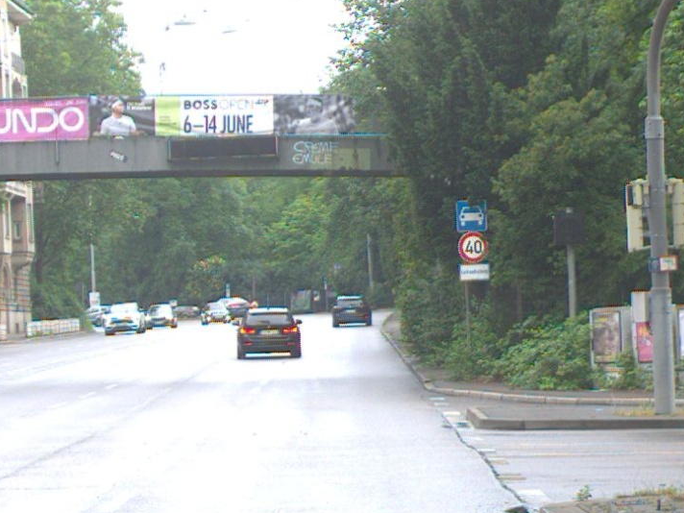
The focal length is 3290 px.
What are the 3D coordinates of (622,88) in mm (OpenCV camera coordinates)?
(5163, -3063, 60652)

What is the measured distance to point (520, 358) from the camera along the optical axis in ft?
202

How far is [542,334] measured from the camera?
205 feet

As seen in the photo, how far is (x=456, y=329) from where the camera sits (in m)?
70.2

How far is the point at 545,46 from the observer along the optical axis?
2528 inches

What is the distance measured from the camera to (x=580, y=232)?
61858mm

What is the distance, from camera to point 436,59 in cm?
6555

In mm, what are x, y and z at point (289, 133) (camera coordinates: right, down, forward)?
(-1178, -2772, 74568)

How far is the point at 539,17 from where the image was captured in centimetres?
6400

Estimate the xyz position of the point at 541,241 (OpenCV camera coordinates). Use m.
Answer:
(3.79, -0.28, 62.62)

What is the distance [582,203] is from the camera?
205 feet

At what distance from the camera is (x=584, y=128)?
6066cm
